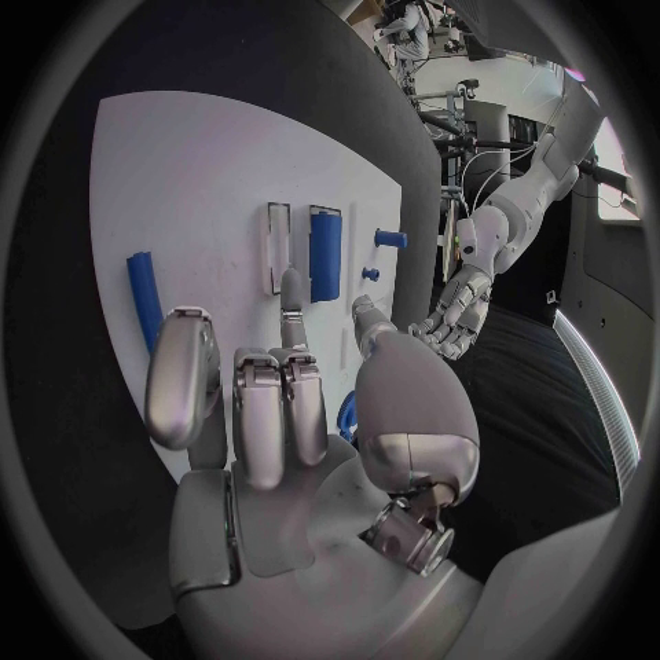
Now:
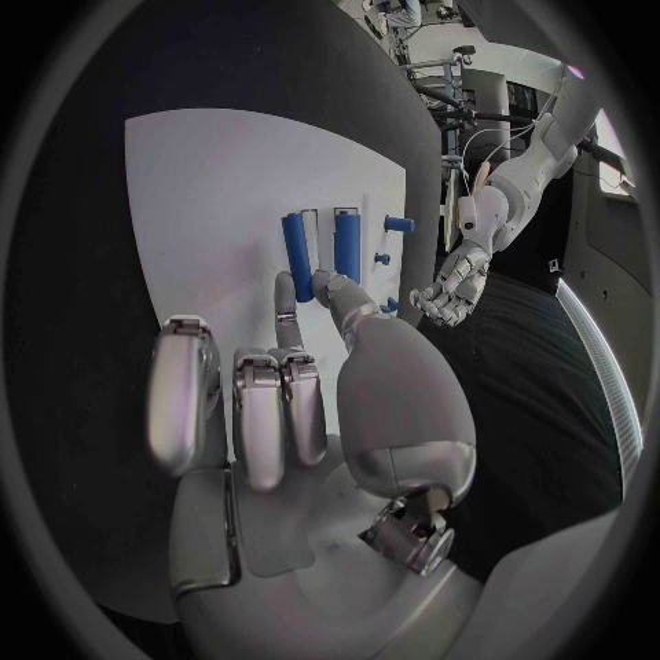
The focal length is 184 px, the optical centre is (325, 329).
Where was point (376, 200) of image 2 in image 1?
[365, 210]
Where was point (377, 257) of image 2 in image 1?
[365, 272]
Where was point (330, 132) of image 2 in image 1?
[316, 131]
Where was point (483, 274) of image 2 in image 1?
[485, 300]
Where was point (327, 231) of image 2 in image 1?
[302, 232]
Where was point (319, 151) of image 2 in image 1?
[301, 148]
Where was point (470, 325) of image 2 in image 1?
[468, 357]
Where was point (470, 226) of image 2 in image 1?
[470, 250]
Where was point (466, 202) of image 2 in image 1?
[465, 225]
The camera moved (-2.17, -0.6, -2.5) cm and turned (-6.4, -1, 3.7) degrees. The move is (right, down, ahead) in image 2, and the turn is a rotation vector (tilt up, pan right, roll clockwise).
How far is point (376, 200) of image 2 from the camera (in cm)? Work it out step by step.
Match in image 1: (365, 210)
Lens distortion: too large to triangulate
Estimated depth ≈ 21.9 cm
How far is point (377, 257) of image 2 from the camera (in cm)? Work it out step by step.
Match in image 1: (365, 272)
Lens distortion: too large to triangulate
Estimated depth ≈ 24.3 cm
